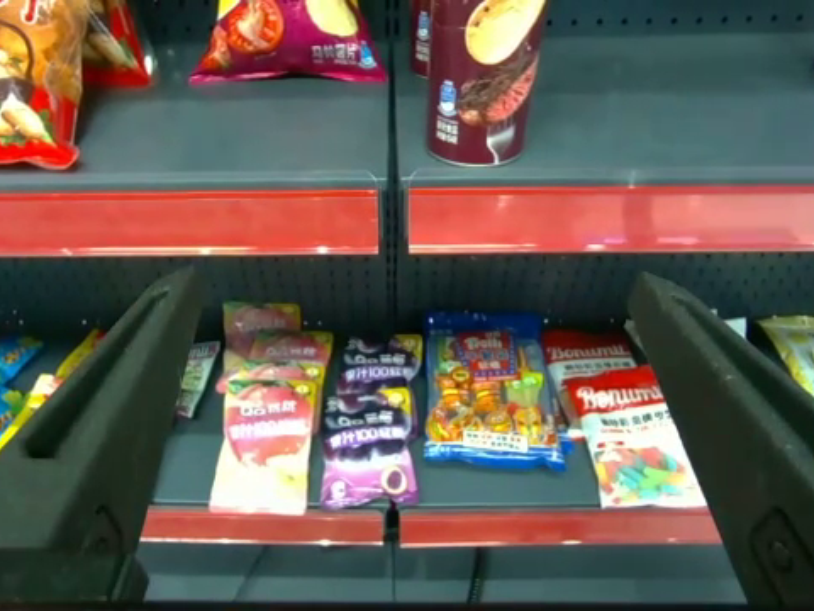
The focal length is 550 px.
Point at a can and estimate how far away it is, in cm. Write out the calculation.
Position in the image: (485, 31)
Edges: (430, 79), (533, 84)
Span in pixels = √((533 - 430)² + (84 - 79)²) = 103 px
Physical span ≈ 6.1 cm
Depth = focal length × physical span / span in pixels = 550 × 6.1 / 103 = 32.6 cm
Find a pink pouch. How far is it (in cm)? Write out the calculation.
Position in the image: (278, 36)
Edges: (210, 42), (369, 39)
Span in pixels = √((369 - 210)² + (42 - 39)²) = 159 px
Physical span ≈ 13.5 cm
Depth = focal length × physical span / span in pixels = 550 × 13.5 / 159 = 46.7 cm
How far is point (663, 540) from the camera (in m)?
0.626
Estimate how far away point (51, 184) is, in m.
0.343
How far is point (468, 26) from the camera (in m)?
0.301
